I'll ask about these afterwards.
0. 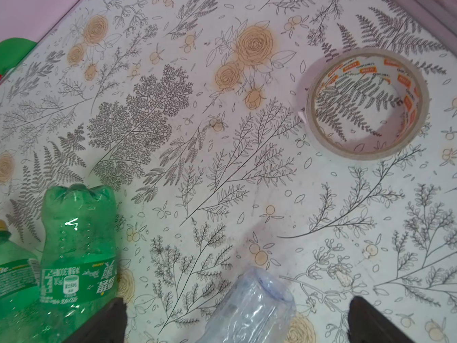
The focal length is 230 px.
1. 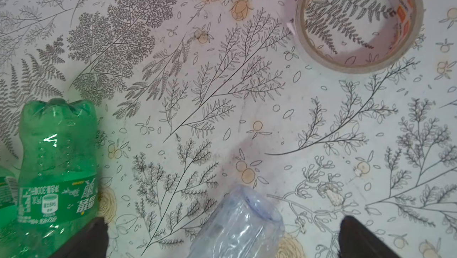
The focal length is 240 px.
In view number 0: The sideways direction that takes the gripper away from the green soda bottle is right.
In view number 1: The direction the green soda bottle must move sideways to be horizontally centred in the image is right.
